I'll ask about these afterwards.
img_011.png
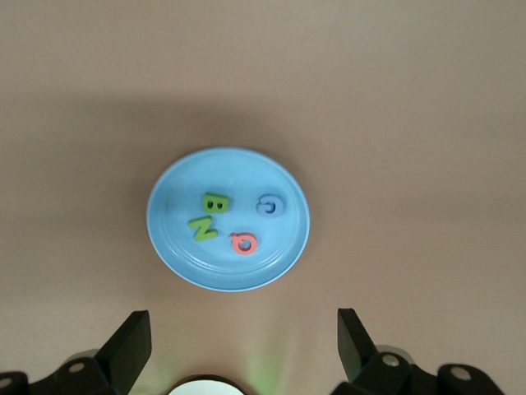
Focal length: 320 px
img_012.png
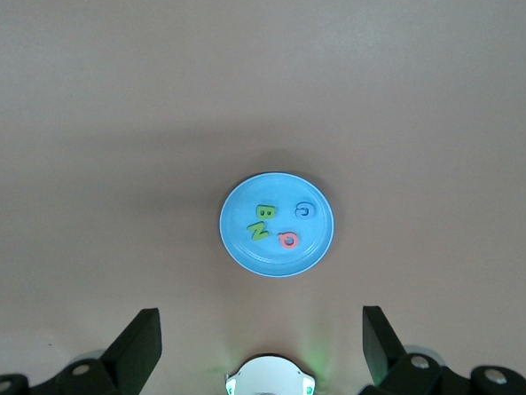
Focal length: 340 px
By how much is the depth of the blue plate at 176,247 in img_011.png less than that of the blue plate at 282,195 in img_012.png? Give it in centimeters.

18 cm.

